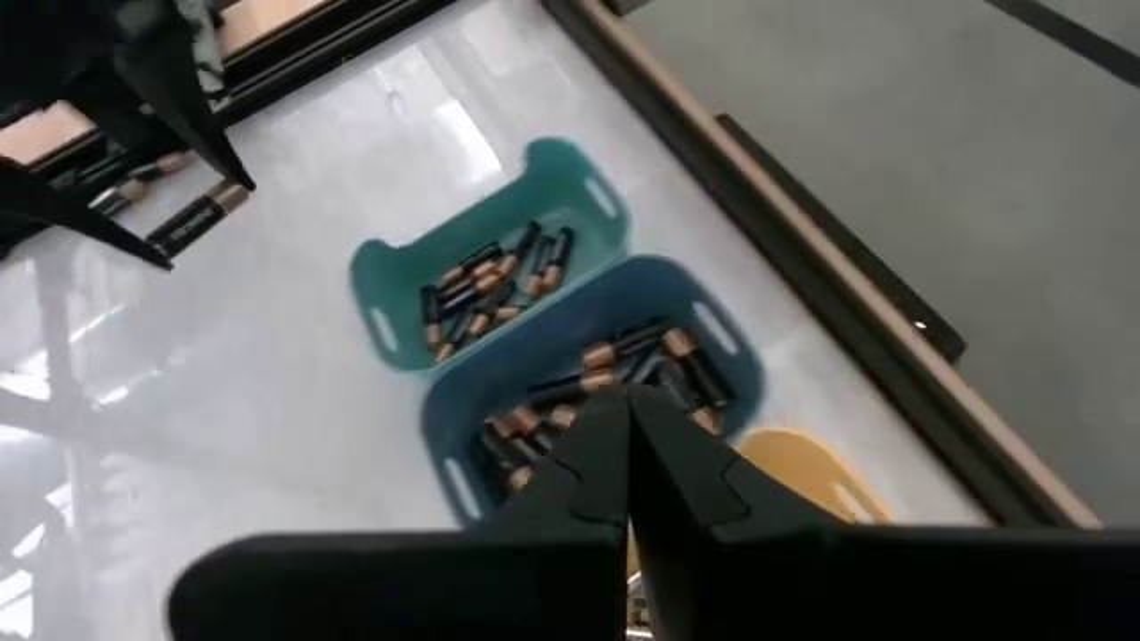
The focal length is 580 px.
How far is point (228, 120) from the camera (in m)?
0.51
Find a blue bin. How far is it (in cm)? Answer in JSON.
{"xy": [647, 287], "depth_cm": 31.1}
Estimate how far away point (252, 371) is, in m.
0.40
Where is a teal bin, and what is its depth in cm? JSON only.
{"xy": [560, 194], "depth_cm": 37.3}
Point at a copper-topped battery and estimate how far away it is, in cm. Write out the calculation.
Position in the image: (718, 394)
Edges: (668, 332), (726, 404)
Size in the image = sqrt((726 - 668)^2 + (404 - 332)^2) = 92 px
Actual size: about 5.0 cm
Depth = focal length * actual size / size in the image = 580 * 5.0 / 92 = 31.5 cm
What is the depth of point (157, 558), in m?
0.35
